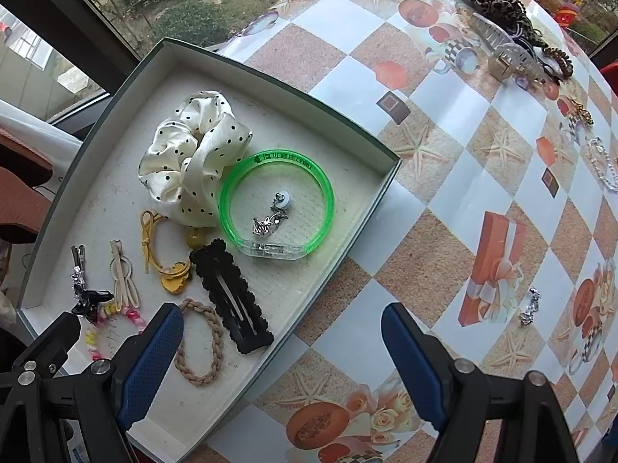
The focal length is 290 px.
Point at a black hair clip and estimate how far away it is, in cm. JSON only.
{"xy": [224, 282], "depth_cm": 19.3}
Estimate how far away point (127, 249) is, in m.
0.209
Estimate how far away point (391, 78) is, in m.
0.206
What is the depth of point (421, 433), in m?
0.180
